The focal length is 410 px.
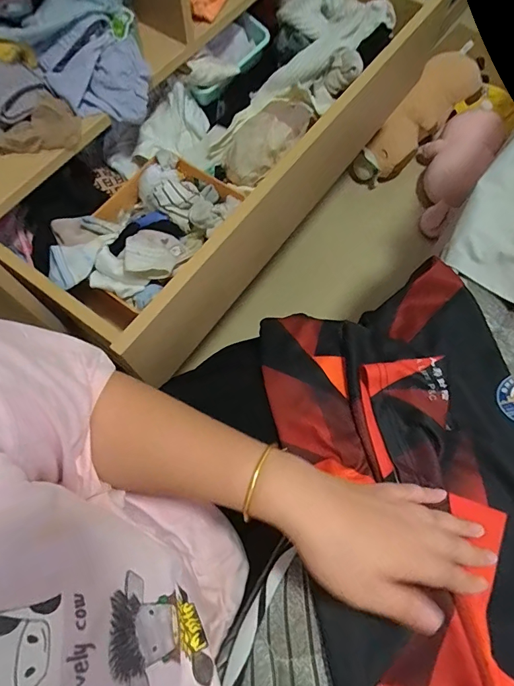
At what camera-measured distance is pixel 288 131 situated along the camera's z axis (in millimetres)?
602

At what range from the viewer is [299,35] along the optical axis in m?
0.699

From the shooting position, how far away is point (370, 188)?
1165 millimetres

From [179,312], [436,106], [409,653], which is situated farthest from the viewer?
[436,106]

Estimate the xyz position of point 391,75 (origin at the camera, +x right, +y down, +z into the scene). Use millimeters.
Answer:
(225, -449, 683)

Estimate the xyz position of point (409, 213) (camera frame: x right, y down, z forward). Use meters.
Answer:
(0.434, -0.370, 1.161)

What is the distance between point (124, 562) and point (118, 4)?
71.7 centimetres

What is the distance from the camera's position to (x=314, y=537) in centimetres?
29.7

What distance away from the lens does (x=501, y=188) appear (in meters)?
0.509

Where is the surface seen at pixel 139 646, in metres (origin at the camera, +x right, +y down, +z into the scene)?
(-0.060, 0.154, 0.206)

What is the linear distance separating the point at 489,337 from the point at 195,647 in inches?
15.89

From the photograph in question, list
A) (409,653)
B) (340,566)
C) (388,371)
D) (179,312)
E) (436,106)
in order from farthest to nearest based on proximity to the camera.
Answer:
(436,106) > (179,312) > (388,371) > (409,653) > (340,566)

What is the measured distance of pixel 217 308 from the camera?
0.633 meters

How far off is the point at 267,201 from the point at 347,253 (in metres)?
0.613

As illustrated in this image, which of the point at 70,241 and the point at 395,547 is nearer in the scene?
the point at 395,547

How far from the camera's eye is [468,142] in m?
1.059

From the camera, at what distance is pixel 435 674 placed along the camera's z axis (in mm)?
332

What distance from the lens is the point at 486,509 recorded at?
0.380 m

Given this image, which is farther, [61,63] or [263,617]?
[61,63]

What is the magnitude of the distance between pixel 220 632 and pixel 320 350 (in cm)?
28.6

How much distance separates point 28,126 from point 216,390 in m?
0.416

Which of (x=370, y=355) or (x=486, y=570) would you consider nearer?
(x=486, y=570)

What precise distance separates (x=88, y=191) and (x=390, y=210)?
0.852 metres
